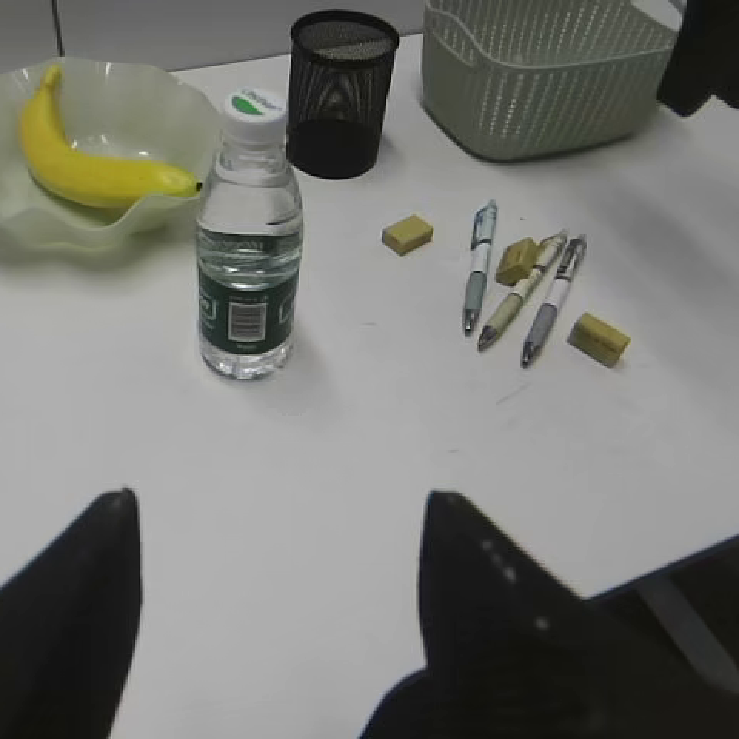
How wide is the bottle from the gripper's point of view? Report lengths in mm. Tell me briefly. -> Around 55 mm, I'd say.
